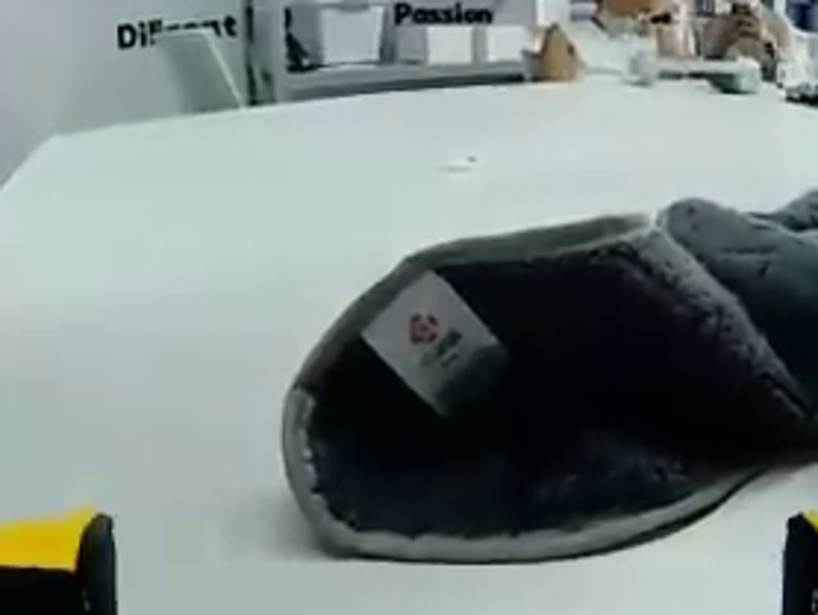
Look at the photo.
Query: From which side should air be blown at the grey towel near [690, 351] to move it away from the photo's middle, left or right?
Result: left
Query: If the grey towel near [690, 351] were slid sideways to the nearer side edge of the photo, which edge would it reach, right or left?
Result: right
